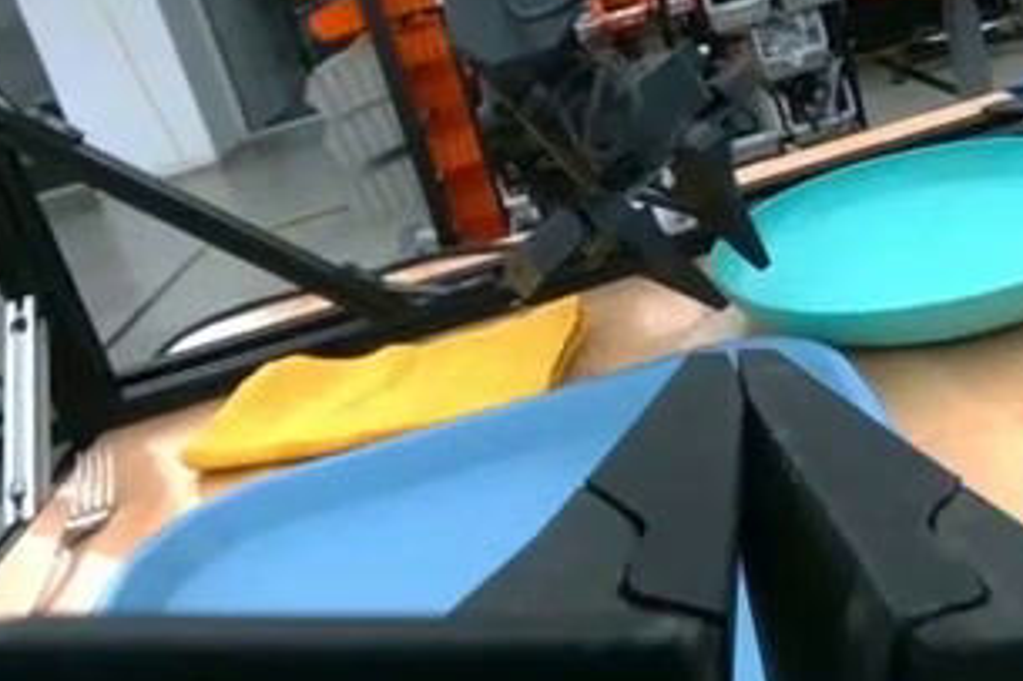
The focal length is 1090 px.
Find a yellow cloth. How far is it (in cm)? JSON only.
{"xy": [316, 404], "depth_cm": 65.8}
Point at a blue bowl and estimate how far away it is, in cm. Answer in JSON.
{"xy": [934, 246], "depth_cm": 64.1}
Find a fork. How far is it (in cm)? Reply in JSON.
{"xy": [92, 501], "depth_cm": 63.6}
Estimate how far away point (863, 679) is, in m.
0.07
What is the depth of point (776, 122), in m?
2.37
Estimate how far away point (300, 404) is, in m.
0.67
